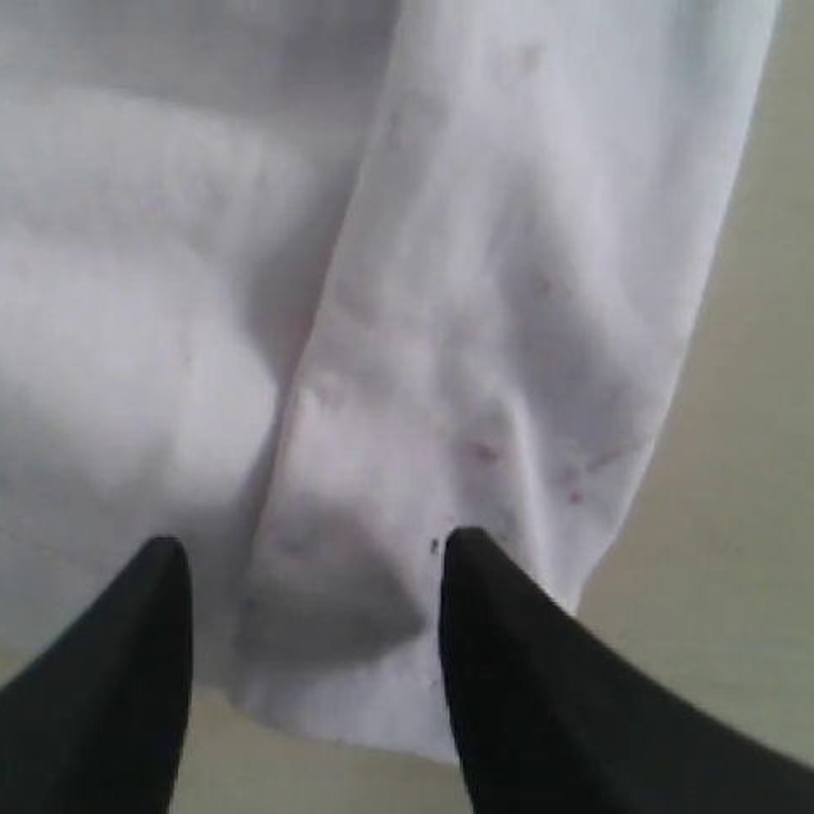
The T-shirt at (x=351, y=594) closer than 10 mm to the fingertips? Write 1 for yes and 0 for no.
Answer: 0
